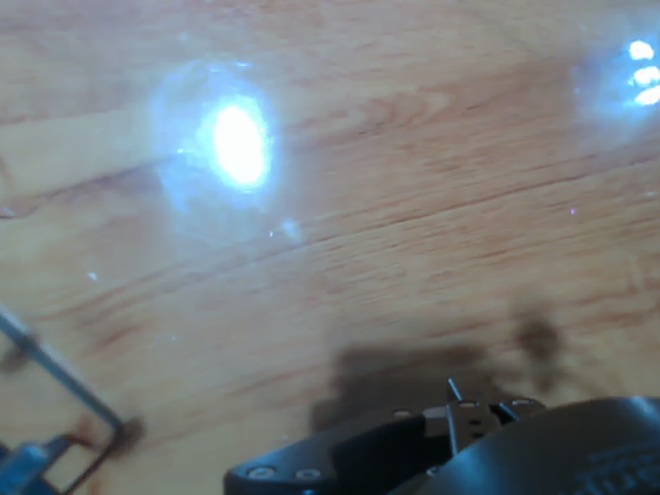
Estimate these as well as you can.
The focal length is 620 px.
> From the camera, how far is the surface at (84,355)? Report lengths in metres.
~0.388 m.
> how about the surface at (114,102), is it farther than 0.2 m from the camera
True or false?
True.
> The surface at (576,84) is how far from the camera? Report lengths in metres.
~0.410 m.
